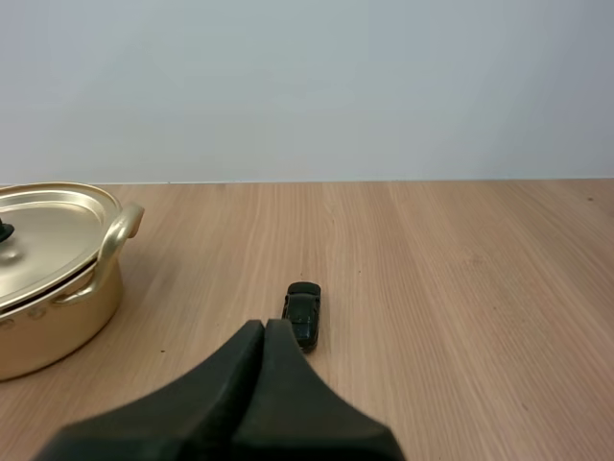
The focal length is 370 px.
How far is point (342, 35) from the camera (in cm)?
38.9
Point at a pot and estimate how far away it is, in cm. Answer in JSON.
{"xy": [53, 289], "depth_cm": 22.6}
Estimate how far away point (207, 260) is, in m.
0.354
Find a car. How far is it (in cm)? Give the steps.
Location: (304, 313)
Edges: (282, 315), (319, 318)
Size in pixels = √((319 - 282)² + (318 - 315)²) = 37 px
Physical size ≈ 2.6 cm
Depth = focal length · physical size / size in pixels = 370 · 2.6 / 37 = 26.0 cm
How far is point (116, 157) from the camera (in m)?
0.468
